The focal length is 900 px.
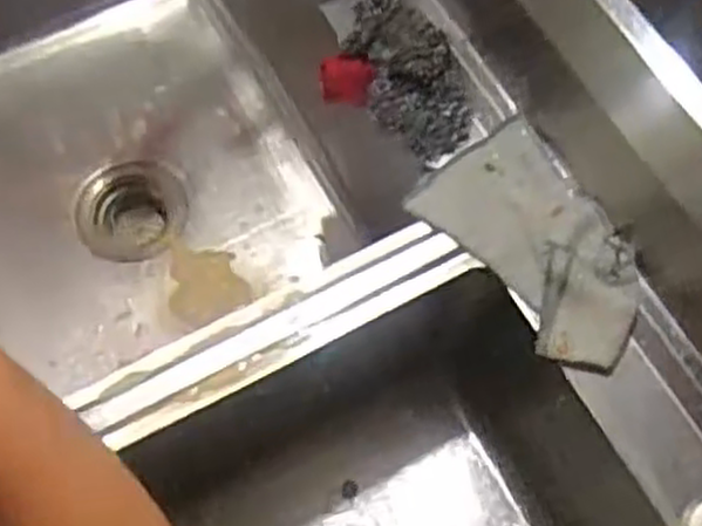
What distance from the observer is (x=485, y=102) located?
0.678 metres

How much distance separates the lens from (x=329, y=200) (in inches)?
36.58

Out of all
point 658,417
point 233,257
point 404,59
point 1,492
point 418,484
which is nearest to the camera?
point 1,492

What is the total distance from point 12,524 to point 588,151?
470 millimetres

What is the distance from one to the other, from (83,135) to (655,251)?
608 mm

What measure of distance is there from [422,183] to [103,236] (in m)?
0.423

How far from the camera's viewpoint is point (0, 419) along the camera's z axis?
34.4 cm

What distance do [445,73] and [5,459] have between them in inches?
17.42

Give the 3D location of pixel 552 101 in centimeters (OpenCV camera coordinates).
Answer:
(15.1, -12.1, 67.2)

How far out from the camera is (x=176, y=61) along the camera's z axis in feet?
3.082

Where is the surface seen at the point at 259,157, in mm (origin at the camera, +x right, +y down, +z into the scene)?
(-95, -110, 934)

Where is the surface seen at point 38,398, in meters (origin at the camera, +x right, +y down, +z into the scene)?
(-0.124, 0.054, 0.355)

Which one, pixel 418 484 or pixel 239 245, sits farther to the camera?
pixel 239 245

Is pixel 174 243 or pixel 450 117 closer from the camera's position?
pixel 450 117

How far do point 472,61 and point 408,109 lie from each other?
74 mm

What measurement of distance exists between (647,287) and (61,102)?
64.1 centimetres

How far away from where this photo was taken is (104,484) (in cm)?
36.9

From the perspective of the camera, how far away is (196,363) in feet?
2.013

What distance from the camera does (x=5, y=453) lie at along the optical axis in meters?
0.345

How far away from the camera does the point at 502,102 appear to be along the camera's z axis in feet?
2.254

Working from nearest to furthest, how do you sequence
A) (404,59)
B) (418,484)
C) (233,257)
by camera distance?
(404,59) → (418,484) → (233,257)

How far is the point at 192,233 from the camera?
902mm

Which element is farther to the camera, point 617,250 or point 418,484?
point 418,484
